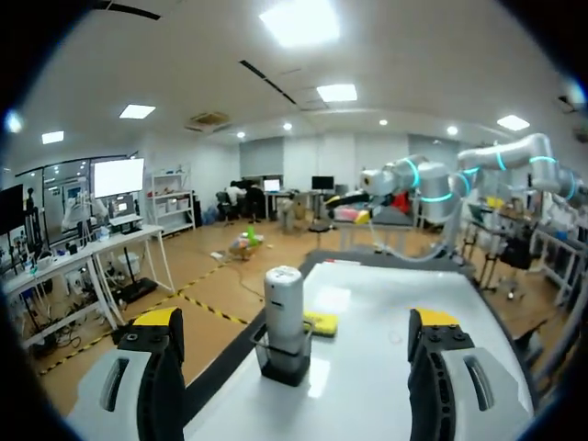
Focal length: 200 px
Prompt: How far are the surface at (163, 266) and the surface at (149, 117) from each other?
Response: Roughly 286 cm

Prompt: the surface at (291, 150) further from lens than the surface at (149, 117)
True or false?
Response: True

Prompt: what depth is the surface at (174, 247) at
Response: Roughly 310 cm

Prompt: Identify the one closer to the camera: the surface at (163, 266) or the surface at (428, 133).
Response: The surface at (163, 266)

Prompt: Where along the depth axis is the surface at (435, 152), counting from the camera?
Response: Roughly 384 cm

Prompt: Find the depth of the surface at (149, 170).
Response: Roughly 339 cm

